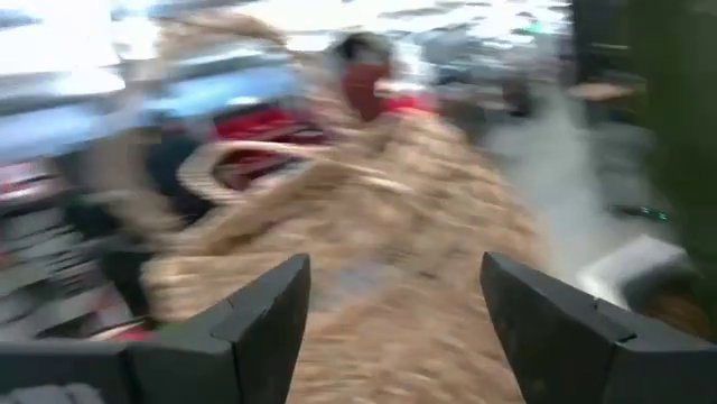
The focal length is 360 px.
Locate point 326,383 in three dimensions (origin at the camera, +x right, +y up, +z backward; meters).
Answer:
(-0.017, -0.089, -0.180)

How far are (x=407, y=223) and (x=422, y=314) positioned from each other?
0.047 metres

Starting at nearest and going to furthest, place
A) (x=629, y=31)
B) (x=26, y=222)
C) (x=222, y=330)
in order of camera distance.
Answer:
(x=222, y=330)
(x=629, y=31)
(x=26, y=222)

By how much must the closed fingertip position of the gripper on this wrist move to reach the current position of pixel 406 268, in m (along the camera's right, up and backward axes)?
(0.013, -0.014, -0.074)

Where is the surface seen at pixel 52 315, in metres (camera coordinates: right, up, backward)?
(-1.700, -0.616, -1.978)

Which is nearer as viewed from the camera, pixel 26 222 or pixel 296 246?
pixel 296 246

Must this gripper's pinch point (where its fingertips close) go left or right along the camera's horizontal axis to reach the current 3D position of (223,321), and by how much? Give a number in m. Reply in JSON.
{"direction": "left", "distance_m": 0.035}

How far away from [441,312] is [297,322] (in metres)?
0.117

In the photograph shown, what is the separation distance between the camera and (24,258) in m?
1.924

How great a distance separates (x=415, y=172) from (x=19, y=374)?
18.0cm

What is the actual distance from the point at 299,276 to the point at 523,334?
5.4 cm

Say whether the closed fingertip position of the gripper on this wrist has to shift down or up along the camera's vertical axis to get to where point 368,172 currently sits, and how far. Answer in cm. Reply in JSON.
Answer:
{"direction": "up", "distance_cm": 3.5}

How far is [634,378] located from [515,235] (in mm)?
174

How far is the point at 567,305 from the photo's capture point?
0.069 metres

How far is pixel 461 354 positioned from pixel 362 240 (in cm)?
8.1

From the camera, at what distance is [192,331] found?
6.0 cm

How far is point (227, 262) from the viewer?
0.194m

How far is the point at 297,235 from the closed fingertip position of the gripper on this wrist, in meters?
0.089

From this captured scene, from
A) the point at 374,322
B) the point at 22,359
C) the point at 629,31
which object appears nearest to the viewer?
the point at 22,359

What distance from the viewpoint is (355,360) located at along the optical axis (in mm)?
182

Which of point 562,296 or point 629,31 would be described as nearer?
point 562,296

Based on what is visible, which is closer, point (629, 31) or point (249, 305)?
point (249, 305)

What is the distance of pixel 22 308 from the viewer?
193.7 centimetres

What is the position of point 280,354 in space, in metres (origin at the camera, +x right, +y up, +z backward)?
(-0.017, -0.033, -0.079)

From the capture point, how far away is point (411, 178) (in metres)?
0.197

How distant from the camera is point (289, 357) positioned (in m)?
0.085

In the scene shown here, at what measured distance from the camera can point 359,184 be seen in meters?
0.190
